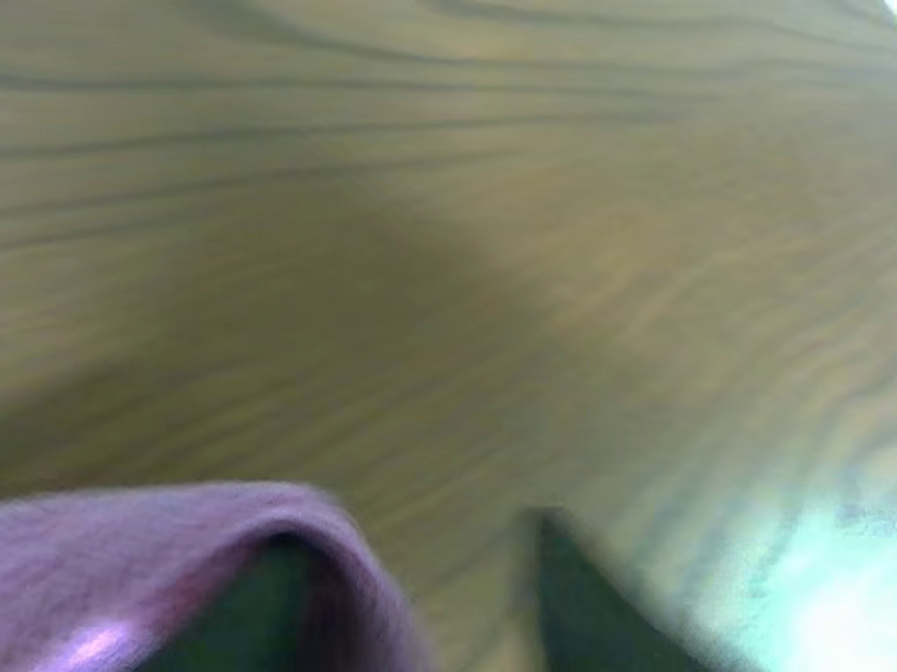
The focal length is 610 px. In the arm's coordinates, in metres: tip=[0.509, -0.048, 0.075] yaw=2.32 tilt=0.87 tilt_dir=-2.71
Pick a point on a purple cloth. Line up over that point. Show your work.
Purple cloth: at (47, 585)
Spot straight below the gripper: (305, 564)
Gap right in the image ≈ -0.059 m
Gap up in the image ≈ -0.006 m
Image right, in the arm's axes = (cos(yaw), sin(yaw)) = (cos(2.32), sin(2.32)) = (-0.681, 0.732)
Image up, in the arm's axes = (-sin(yaw), cos(yaw)) = (-0.732, -0.681)
Move = gap right × image right + gap up × image up = -0.059 × (-0.681, 0.732) + (-0.006) × (-0.732, -0.681) = (0.045, -0.039) m
Target = tip + move = (0.509, -0.048) + (0.045, -0.039) = (0.554, -0.087) m
Distance to move = √(0.045² + (-0.039)²) = 0.060 m
Lined up before moving (within 0.02 m)? 0.060 ≥ 0.02, so no
